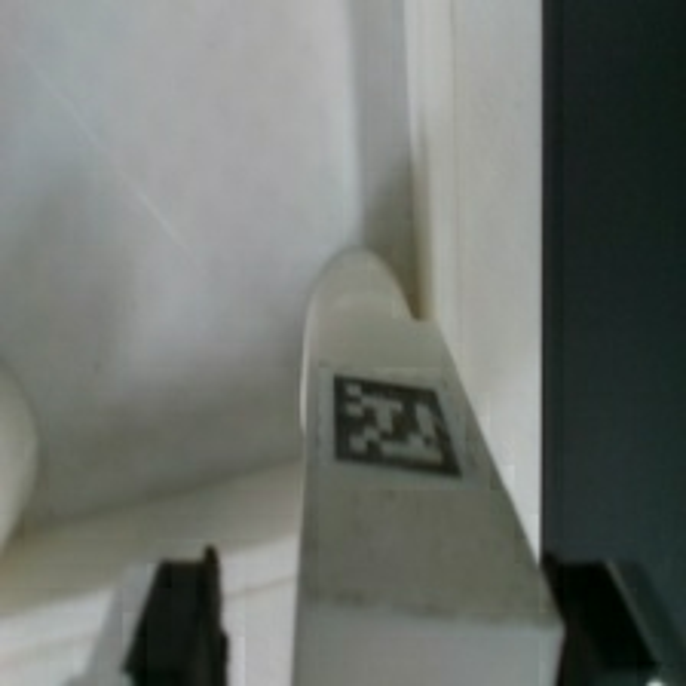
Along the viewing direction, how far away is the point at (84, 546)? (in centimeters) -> The camera is 14.2 cm from the point at (84, 546).
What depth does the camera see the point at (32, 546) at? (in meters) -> Around 0.146 m.
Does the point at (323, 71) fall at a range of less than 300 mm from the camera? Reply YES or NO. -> YES.
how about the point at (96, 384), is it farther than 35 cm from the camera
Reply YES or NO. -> NO.
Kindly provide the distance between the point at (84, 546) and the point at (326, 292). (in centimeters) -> ~8.3 cm
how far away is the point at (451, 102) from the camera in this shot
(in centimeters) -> I'd say 11.2 cm.
